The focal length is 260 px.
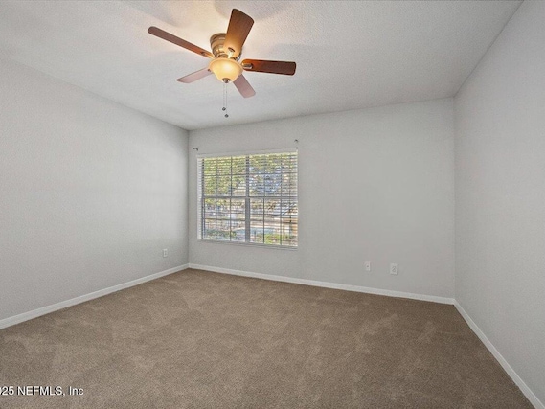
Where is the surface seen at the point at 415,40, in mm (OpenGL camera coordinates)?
(1206, 1380, -2094)

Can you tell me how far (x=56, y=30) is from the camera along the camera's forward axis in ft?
7.14

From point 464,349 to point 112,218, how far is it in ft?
14.3

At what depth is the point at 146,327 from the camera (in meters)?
2.66

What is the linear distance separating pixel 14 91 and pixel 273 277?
12.6 ft

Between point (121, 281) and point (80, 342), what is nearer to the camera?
point (80, 342)

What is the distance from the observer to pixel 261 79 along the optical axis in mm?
2872

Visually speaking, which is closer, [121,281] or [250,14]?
[250,14]

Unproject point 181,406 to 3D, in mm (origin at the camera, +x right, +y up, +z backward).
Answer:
(-556, -1244, -1599)

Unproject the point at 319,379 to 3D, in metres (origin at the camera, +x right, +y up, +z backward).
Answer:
(0.34, -1.25, -1.81)

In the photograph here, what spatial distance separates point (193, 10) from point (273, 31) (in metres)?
0.60

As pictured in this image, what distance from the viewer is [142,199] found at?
415 cm

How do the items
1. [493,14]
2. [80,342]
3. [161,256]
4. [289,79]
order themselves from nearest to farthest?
1. [493,14]
2. [80,342]
3. [289,79]
4. [161,256]

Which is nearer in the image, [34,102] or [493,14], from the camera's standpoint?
[493,14]

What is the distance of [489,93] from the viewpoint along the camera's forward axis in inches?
85.3

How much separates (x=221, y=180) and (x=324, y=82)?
2.56 metres

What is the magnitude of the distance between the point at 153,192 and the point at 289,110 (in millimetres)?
2576

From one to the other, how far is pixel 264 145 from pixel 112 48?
7.77 feet

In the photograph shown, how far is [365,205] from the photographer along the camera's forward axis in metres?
3.60

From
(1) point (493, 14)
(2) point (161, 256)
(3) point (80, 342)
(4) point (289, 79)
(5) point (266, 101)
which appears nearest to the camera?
(1) point (493, 14)

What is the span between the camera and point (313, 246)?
12.9 feet

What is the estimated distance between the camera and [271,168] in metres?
4.28

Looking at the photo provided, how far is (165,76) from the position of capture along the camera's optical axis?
2.88 m
